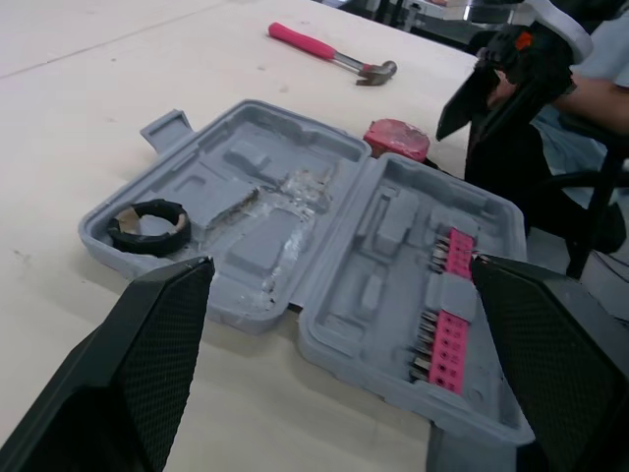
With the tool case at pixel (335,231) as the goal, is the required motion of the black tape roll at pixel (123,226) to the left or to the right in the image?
right

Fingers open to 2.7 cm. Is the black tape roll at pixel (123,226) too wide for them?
yes

